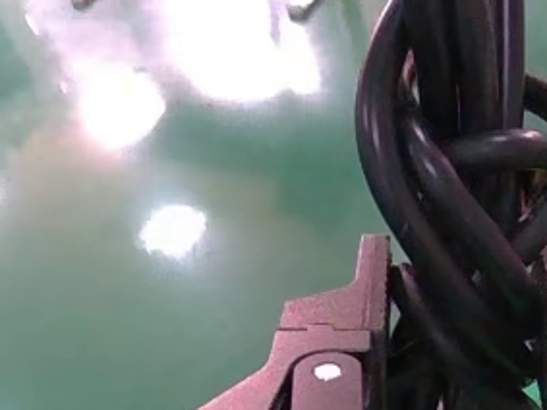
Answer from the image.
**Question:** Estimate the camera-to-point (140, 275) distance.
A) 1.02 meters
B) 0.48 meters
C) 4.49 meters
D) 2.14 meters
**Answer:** D)

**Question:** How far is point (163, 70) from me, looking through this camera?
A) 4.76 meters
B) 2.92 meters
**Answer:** B)

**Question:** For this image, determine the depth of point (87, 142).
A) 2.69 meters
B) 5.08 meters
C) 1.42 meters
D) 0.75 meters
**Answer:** A)

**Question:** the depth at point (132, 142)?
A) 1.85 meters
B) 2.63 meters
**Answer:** B)

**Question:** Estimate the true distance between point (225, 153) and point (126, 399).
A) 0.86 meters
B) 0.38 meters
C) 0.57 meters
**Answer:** A)

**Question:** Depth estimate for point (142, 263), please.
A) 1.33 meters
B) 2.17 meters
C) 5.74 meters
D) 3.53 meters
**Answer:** B)

